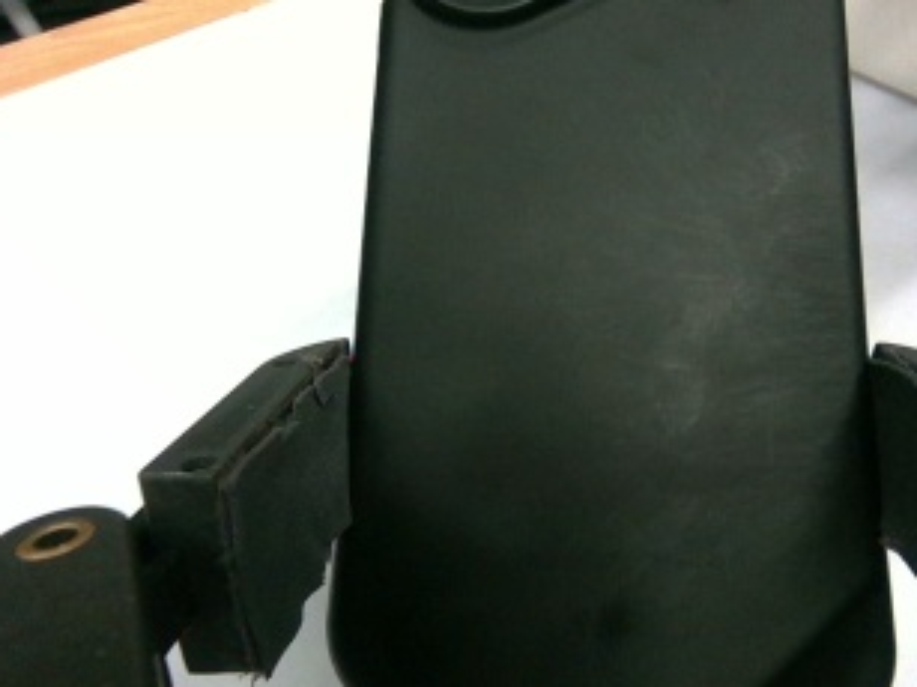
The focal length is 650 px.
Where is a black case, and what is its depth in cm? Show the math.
Position in the image: (610, 560)
Edge pixels: (356, 356), (864, 356)
Span in the image = 864 - 356 = 508 px
Physical span: about 6.8 cm
Distance from the camera = focal length * physical span / span in the image = 650 * 6.8 / 508 = 8.7 cm
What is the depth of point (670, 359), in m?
0.087
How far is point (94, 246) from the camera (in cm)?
24.0
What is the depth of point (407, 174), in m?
0.089
